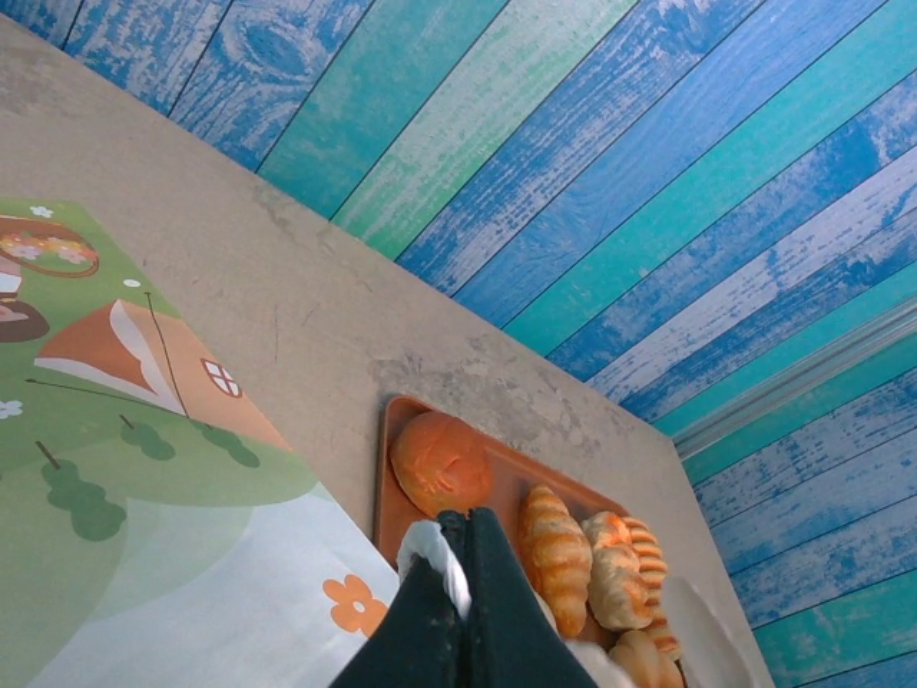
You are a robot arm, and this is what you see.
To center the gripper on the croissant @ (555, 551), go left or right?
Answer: Right
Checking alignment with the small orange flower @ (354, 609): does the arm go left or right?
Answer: Left
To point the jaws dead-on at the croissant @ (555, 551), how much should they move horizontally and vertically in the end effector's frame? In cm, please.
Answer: 8.0cm right / 30.9cm down
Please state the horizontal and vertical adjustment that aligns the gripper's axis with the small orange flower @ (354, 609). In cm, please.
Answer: 3.3cm left / 7.3cm down
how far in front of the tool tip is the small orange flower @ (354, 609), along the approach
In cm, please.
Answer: 4.2cm
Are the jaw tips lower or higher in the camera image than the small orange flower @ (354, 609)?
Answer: Higher
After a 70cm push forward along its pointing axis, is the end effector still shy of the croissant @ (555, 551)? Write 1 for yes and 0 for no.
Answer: 0
